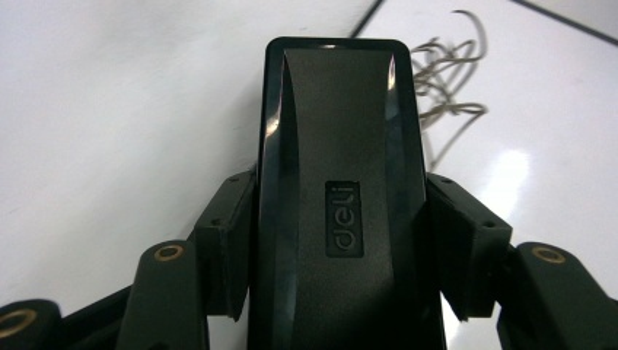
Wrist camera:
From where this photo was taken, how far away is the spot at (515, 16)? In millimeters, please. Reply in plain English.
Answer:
The spot at (515, 16) has a depth from the camera of 152 mm.
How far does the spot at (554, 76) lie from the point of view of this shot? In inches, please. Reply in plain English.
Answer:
The z-distance from the camera to the spot at (554, 76) is 5.5 in.
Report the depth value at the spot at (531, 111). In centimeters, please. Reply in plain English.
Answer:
In camera coordinates, the spot at (531, 111) has a depth of 13.4 cm.
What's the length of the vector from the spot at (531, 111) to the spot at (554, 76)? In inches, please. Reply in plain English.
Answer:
The direct distance between the spot at (531, 111) and the spot at (554, 76) works out to 0.9 in.
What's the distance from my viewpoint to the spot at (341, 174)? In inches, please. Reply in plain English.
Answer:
From where the picture was taken, the spot at (341, 174) is about 3.2 in away.
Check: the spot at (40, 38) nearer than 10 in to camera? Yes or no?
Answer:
Yes.
